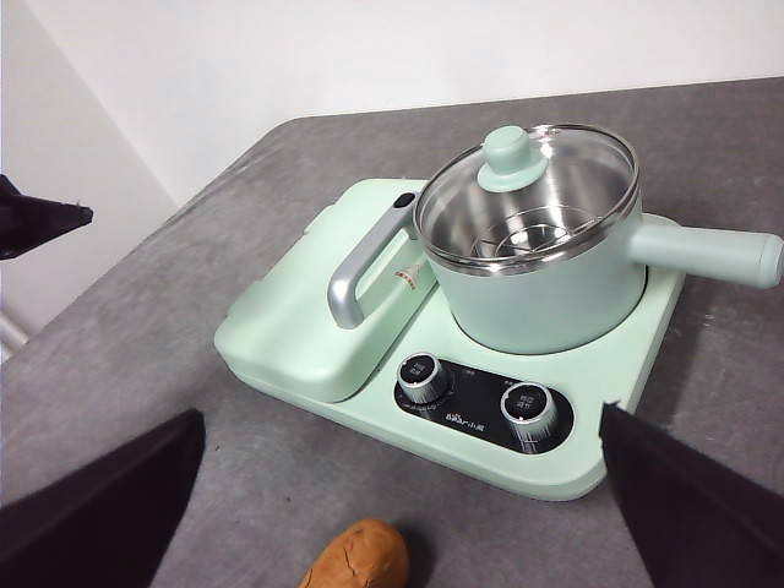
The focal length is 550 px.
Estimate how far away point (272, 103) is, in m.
1.080
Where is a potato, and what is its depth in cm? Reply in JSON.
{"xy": [365, 556], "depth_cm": 34.3}
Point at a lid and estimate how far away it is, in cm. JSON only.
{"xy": [532, 196], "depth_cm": 41.8}
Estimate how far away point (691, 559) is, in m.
0.090
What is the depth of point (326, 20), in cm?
87.6
